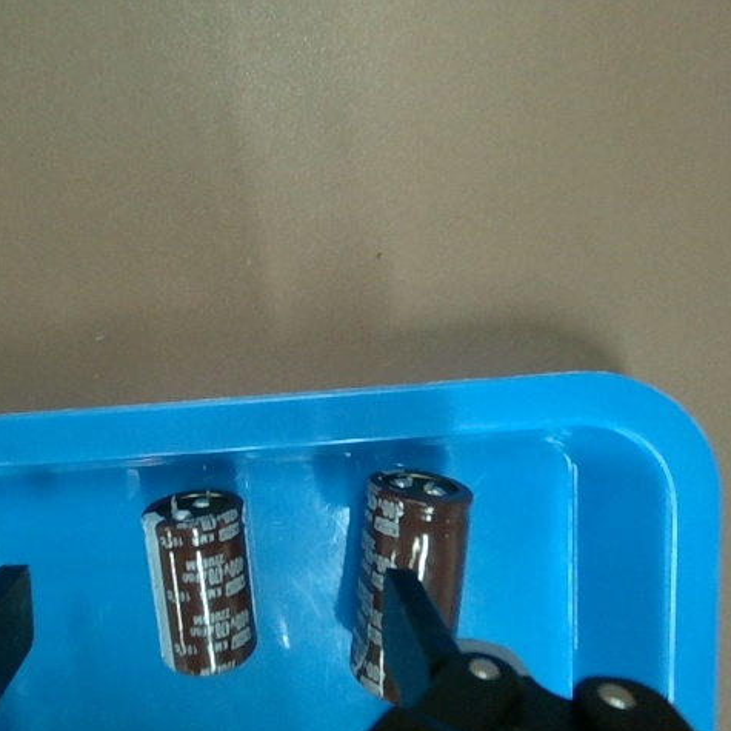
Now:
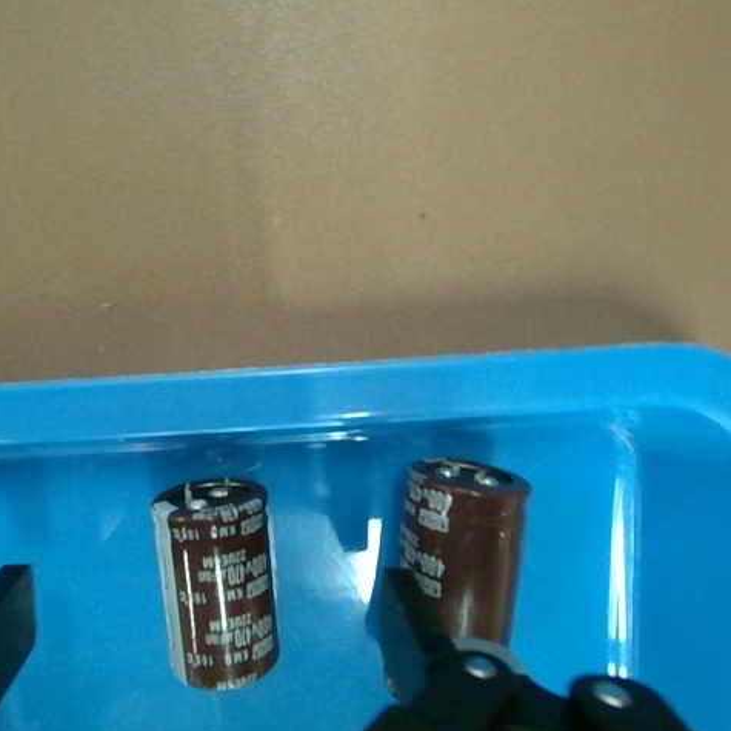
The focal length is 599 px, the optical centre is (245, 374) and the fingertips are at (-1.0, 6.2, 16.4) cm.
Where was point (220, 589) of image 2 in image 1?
[202, 588]
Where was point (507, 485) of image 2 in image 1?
[452, 494]
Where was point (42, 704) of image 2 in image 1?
[52, 688]
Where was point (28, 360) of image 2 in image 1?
[31, 388]
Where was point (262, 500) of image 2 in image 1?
[238, 510]
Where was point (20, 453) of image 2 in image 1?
[26, 469]
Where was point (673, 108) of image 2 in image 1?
[598, 156]
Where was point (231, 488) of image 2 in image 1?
[212, 499]
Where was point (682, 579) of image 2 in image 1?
[610, 573]
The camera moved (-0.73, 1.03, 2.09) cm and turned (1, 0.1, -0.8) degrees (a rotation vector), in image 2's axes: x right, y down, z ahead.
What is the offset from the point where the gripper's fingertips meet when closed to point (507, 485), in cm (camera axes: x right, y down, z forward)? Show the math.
In image 1: (452, 494)
Lens distortion: small
With the camera's turn undone = (452, 494) rotated by (-1, -0.1, 0.8) degrees = (450, 508)
Shift in x = 450 - 507 = -57 px
Pixels from centre = 450 - 245 = 205 px
Depth = (focal length * move right - pixels from centre * move ahead) / shift = (599 * (-0.73) - 205 * 2.09) / (-57) = (-437.27 - 428.45) / (-57) = -865.72 / (-57) = 15.2 cm
Right of the camera = (x - centre x) * depth / focal length = (507 - 245) * 15.2 / 599 = 6.6 cm
Down from the camera = (y - centre y) * depth / focal length = (485 - 374) * 15.2 / 599 = 2.8 cm
From the fingertips = (right, down, depth) - fingertips = (6.6, 2.8, 15.2) - (-1.0, 6.2, 16.4) = (7.6, -3.4, -1.2) cm
Is that point where the fingertips would close? no
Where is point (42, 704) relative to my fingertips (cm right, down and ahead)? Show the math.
In image 1: (52, 688)
Lens distortion: small
With the camera's turn undone = (52, 688) rotated by (-1, -0.1, 0.8) degrees = (45, 699)
Shift in y = 699 - 704 = -5 px, too small to triangulate
Depth ≈ 18.3 cm
Right of the camera ≈ -6.3 cm
Down from the camera ≈ 10.2 cm
From the fingertips = (right, down, depth) - fingertips = (-6.3, 10.2, 18.3) - (-1.0, 6.2, 16.4) = (-5.3, 4.0, 1.9) cm
Is that point where the fingertips would close? no
